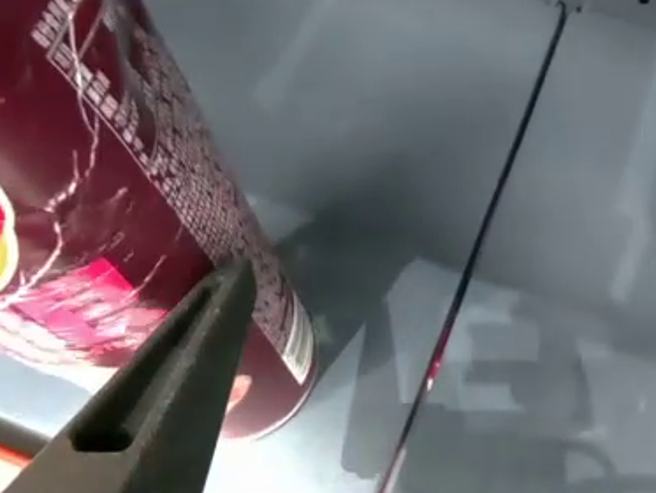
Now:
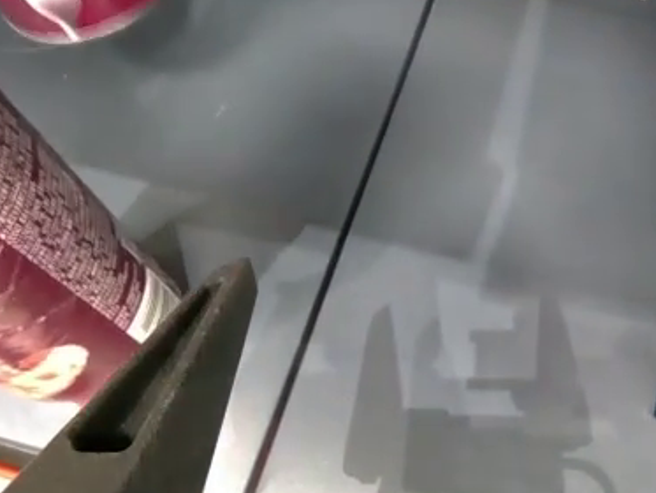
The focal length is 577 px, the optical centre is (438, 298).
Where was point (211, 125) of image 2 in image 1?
[338, 142]
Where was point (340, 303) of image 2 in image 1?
[463, 342]
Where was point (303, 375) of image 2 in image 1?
[424, 414]
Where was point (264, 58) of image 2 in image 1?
[392, 77]
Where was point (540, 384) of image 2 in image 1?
out of view
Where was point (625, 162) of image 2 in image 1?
out of view
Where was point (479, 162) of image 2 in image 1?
[606, 207]
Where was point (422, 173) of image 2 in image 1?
[549, 212]
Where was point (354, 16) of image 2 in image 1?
[483, 40]
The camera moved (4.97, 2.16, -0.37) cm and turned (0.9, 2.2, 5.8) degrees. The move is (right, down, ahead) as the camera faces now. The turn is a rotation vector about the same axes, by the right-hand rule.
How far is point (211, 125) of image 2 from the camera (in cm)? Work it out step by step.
Same point in image 1: (338, 142)
Lens distortion: small
With the camera's turn undone = (338, 142) rotated by (-0.9, -2.2, -5.8) degrees = (301, 163)
Disparity in x = 301 - 211 = 90 px
Pixels from centre = 301 - 438 = -137 px
Depth = (focal length * move right - pixels from centre * move ahead) / disparity = (577 * 4.97 - (-137) * (-0.37)) / 90 = (2867.69 - 50.69) / 90 = 2817 / 90 = 31.3 cm
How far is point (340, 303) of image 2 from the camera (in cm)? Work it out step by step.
Same point in image 1: (463, 342)
Lens distortion: small
With the camera's turn undone = (463, 342) rotated by (-0.9, -2.2, -5.8) degrees = (446, 349)
Disparity in x = 446 - 340 = 106 px
Pixels from centre = 446 - 438 = 8 px
Depth = (focal length * move right - pixels from centre * move ahead) / disparity = (577 * 4.97 - 8 * (-0.37)) / 106 = (2867.69 - (-2.96)) / 106 = 2870.65 / 106 = 27.1 cm
